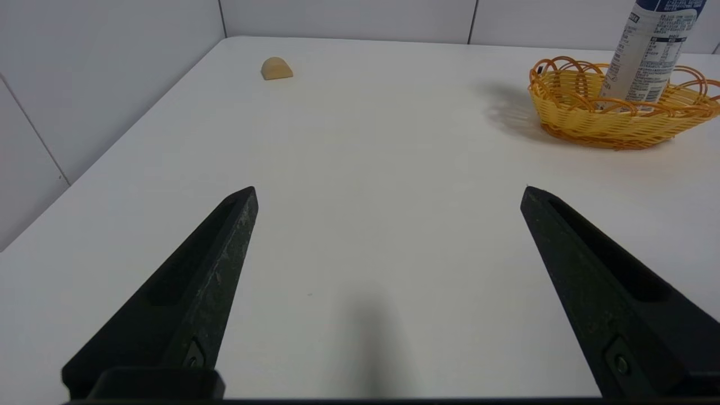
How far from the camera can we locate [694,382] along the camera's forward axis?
62 millimetres

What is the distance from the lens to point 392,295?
0.217 metres

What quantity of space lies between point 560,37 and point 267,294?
623 mm

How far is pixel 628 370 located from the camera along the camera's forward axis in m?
0.074

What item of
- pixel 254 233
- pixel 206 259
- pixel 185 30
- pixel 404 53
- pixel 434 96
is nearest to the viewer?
pixel 206 259

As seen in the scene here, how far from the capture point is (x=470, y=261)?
23.9 centimetres

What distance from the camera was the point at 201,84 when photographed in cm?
44.6

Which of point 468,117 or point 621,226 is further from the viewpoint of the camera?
point 468,117

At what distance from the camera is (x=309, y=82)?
456mm

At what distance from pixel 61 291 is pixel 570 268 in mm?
264

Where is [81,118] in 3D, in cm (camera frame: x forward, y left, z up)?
(30.8, 23.8, 7.4)

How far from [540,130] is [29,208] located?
452mm

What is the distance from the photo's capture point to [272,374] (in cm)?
18.0

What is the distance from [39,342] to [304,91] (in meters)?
0.338

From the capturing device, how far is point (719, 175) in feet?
1.061

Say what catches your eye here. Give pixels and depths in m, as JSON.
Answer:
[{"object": "spray can", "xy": [647, 53], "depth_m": 0.314}, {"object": "basket", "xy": [595, 121], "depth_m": 0.328}]

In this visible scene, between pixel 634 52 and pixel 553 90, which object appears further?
pixel 553 90

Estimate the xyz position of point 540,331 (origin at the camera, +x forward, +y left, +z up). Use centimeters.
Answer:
(20.2, -10.2, -7.1)
